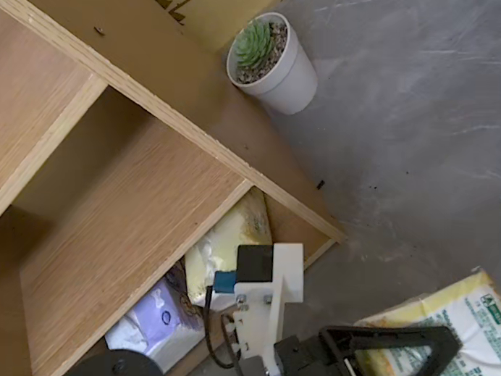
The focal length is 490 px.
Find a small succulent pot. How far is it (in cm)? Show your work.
Position in the image: (270, 68)
Edges: (244, 27), (299, 110)
Size in the image = sqrt((299 - 244)^2 + (110 - 27)^2) = 100 px
True size ≈ 11.3 cm
Distance = focal length * true size / size in the image = 490 * 11.3 / 100 = 55.4 cm
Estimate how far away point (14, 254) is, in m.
0.580
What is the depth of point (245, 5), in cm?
72.7
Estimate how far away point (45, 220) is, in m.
0.563
